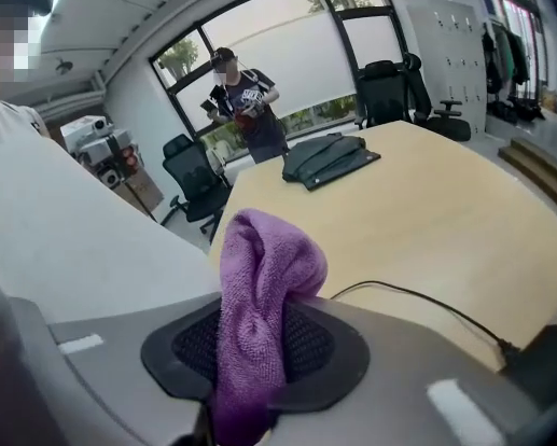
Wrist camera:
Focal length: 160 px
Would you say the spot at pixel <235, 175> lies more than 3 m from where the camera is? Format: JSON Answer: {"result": false}
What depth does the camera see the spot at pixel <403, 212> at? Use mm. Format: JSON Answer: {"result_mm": 343}
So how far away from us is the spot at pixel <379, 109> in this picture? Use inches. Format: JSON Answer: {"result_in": 53.3}
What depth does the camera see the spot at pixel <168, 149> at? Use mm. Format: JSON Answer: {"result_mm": 1435}
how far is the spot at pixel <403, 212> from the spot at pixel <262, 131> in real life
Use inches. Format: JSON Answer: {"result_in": 47.2}
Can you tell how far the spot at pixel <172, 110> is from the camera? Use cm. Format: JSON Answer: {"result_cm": 183.8}
